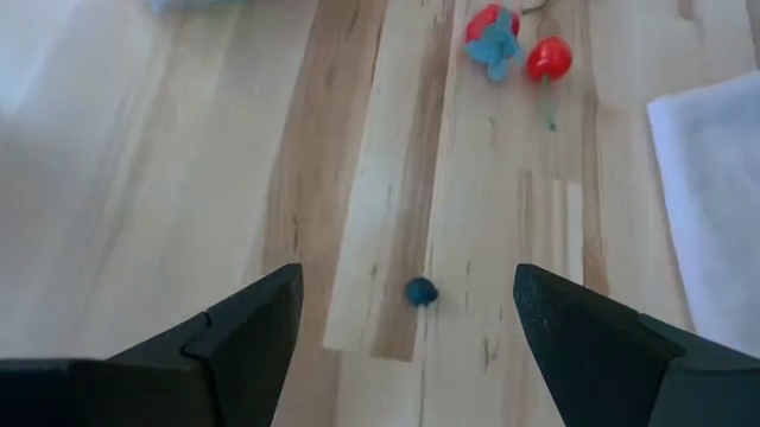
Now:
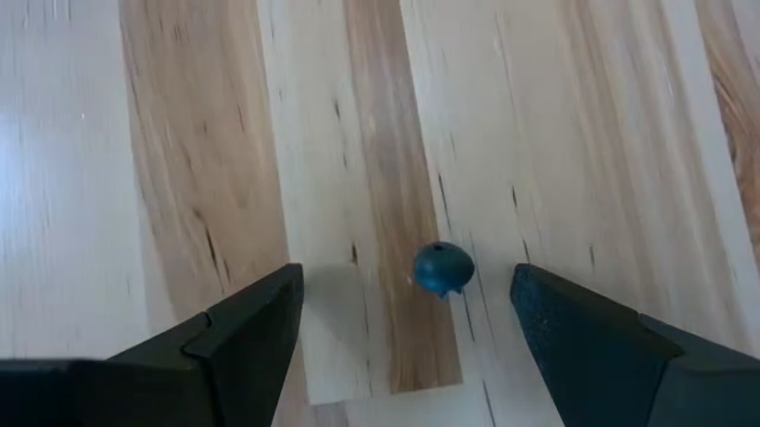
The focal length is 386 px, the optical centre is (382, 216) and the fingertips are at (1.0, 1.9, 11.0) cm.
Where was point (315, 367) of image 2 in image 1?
[332, 325]
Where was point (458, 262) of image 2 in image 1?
[430, 290]
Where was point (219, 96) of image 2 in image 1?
[329, 160]
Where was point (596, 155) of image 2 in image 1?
[516, 262]
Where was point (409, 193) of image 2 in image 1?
[413, 247]
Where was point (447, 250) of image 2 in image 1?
[426, 282]
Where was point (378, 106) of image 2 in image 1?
[411, 196]
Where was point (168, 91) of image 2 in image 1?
[302, 148]
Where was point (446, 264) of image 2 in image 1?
[424, 288]
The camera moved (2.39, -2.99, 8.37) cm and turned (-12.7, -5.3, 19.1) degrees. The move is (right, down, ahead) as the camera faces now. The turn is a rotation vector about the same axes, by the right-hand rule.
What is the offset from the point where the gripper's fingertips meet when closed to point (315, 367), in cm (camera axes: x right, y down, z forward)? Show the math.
Same point in image 1: (332, 325)
Lens distortion: small
Corrected for the turn = (332, 325) rotated by (12.7, 5.3, -19.1) degrees = (392, 242)
Parallax in y = 242 - 367 = -125 px
Pixels from centre = 242 - 216 = 26 px
Depth = (focal length · move down - pixels from centre · move ahead) / parallax = (386 · (-2.99) - 26 · 8.37) / (-125) = (-1154.14 - 217.62) / (-125) = -1371.76 / (-125) = 11.0 cm
Right of the camera = (x - centre x) · depth / focal length = (315 - 382) · 11.0 / 386 = -1.9 cm
Down from the camera = (y - centre y) · depth / focal length = (367 - 216) · 11.0 / 386 = 4.3 cm
From the fingertips = (right, down, depth) - fingertips = (-1.9, 4.3, 11.0) - (1.0, 1.9, 11.0) = (-2.9, 2.4, 0.0) cm
Between the fingers? no
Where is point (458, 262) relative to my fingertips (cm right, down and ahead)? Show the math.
Same point in image 1: (430, 290)
Lens distortion: small
Corrected for the turn = (430, 290) rotated by (12.7, 5.3, -19.1) degrees = (473, 180)
Parallax in y = 180 - 262 = -82 px
Pixels from centre = 180 - 216 = -36 px
Depth = (focal length · move down - pixels from centre · move ahead) / parallax = (386 · (-2.99) - (-36) · 8.37) / (-82) = (-1154.14 - (-301.32)) / (-82) = -852.82 / (-82) = 10.4 cm
Right of the camera = (x - centre x) · depth / focal length = (458 - 382) · 10.4 / 386 = 2.0 cm
Down from the camera = (y - centre y) · depth / focal length = (262 - 216) · 10.4 / 386 = 1.2 cm
From the fingertips = (right, down, depth) - fingertips = (2.0, 1.2, 10.4) - (1.0, 1.9, 11.0) = (1.0, -0.7, -0.6) cm
Between the fingers? yes
